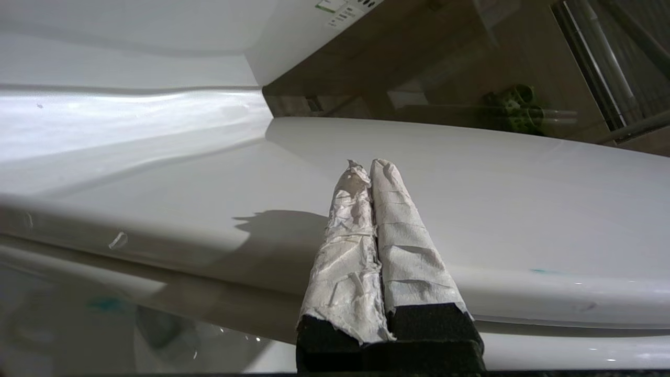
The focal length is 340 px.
depth at the point at (258, 19):
33 cm.
estimated 3D distance, the point at (258, 19) to the point at (38, 175):
22 cm.
the point at (84, 48) camera range:
25 cm.
farthest of the point at (82, 152) and the point at (220, 91):
The point at (220, 91).
depth order the point at (236, 18) vs the point at (38, 175) - farther:
The point at (236, 18).
the point at (33, 25) depth estimate:
21 cm.
